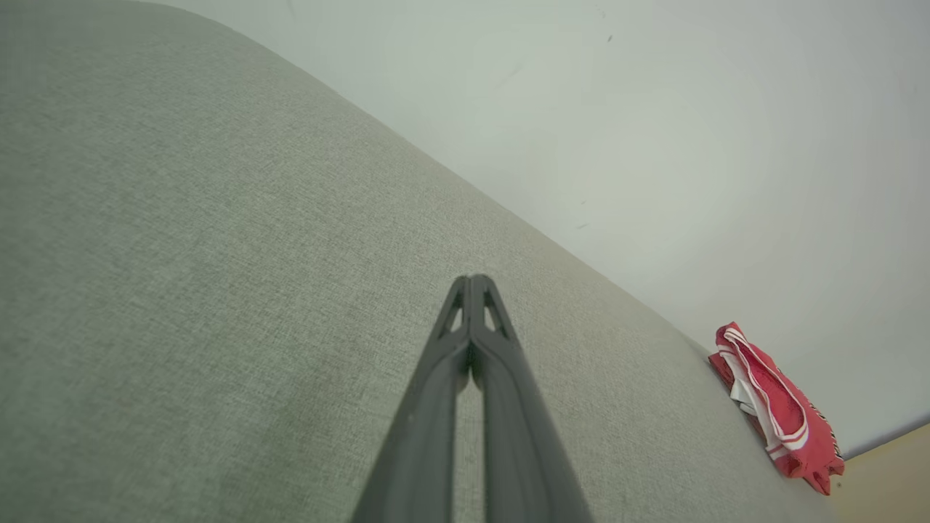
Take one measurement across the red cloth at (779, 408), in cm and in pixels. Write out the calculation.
True size ≈ 22.7 cm
Endpoints: (726, 325), (830, 488)
Apparent size = √((830 − 726)² + (488 − 325)²) = 193 px
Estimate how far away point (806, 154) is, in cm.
55.5
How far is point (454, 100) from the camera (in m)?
0.54
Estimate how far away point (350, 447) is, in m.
0.14
